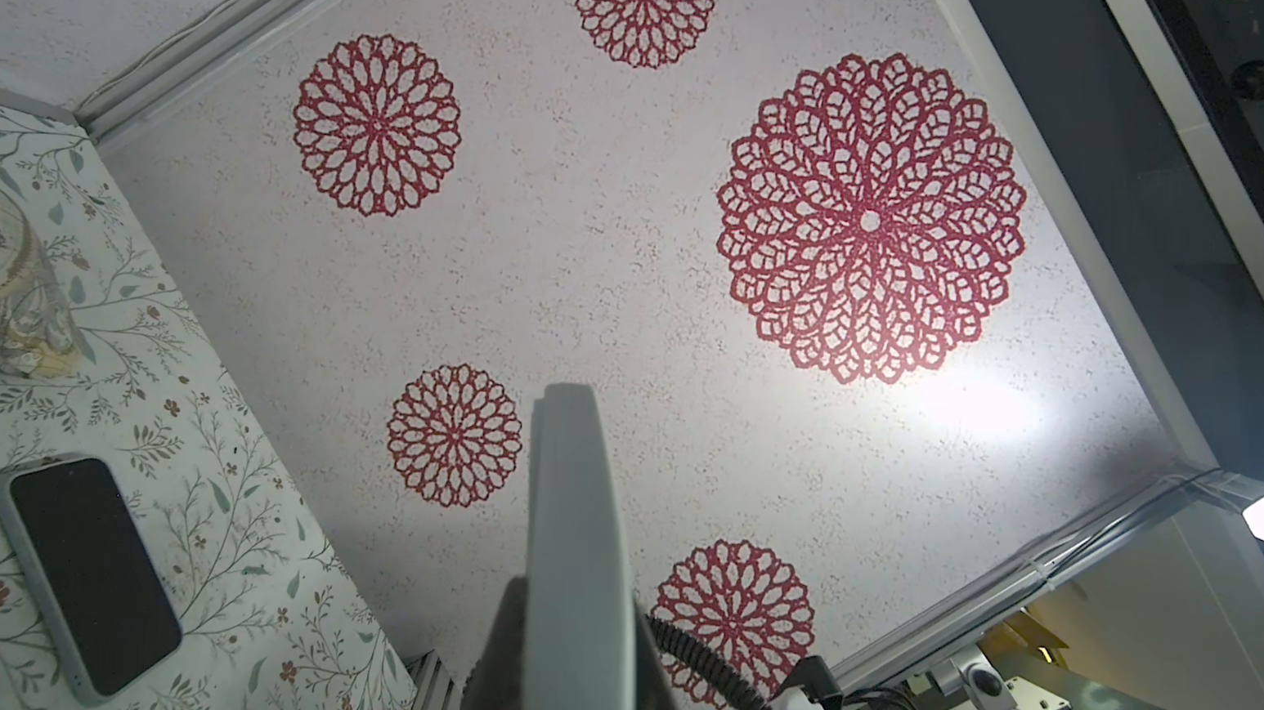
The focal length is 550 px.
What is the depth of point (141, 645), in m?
0.374
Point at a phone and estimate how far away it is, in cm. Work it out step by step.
Location: (93, 582)
Edges: (42, 465), (135, 678)
Size in pixels = √((135 - 42)² + (678 - 465)²) = 232 px
Actual size ≈ 14.7 cm
Distance = focal length × actual size / size in pixels = 550 × 14.7 / 232 = 34.8 cm
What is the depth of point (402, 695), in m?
0.604
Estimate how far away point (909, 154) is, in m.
0.682
